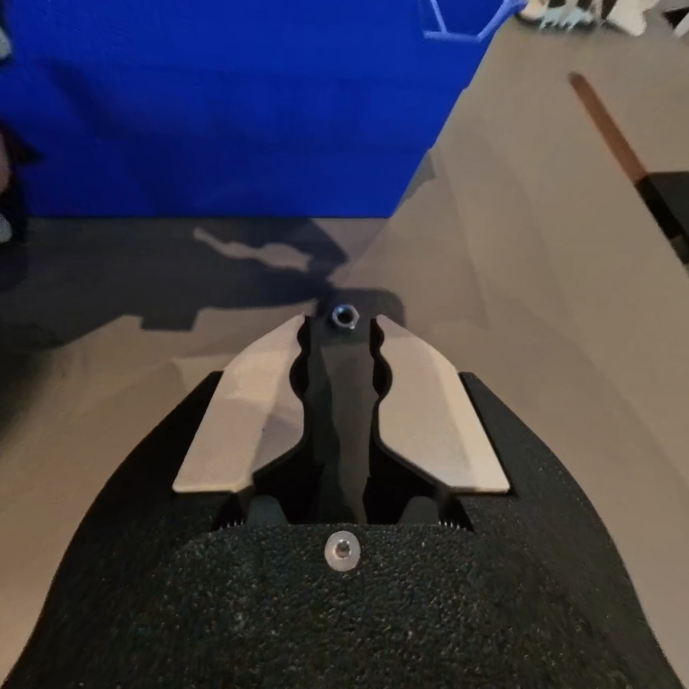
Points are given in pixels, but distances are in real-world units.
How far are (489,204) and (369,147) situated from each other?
0.372 feet

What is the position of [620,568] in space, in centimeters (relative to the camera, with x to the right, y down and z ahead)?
(4.5, 3.7, 5.0)

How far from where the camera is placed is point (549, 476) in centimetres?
6.3

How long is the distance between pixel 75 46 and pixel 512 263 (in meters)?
0.214

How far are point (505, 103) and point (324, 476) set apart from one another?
12.16 inches

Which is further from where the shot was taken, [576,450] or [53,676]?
[576,450]

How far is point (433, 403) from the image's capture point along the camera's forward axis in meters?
0.081

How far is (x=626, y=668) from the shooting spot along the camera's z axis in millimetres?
39

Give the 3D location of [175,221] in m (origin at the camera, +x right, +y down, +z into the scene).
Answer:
(-0.094, -0.069, 0.168)

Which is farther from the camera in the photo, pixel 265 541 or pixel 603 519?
pixel 603 519

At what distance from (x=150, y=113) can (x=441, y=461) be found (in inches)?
5.87

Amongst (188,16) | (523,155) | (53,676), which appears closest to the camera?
(53,676)

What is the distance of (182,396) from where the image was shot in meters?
0.137

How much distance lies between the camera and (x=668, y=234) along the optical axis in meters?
0.226

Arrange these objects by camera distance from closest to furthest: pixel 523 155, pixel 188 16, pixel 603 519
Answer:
pixel 188 16 < pixel 603 519 < pixel 523 155

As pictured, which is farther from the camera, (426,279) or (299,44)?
(426,279)

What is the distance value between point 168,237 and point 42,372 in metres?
0.086

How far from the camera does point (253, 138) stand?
0.123 meters

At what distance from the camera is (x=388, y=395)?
0.273 ft

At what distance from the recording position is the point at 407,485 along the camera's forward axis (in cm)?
6.8

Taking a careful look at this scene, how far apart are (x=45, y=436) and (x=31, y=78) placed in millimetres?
129

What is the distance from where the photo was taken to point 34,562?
0.111 metres

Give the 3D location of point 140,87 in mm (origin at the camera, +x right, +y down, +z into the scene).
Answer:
(-68, -86, 100)
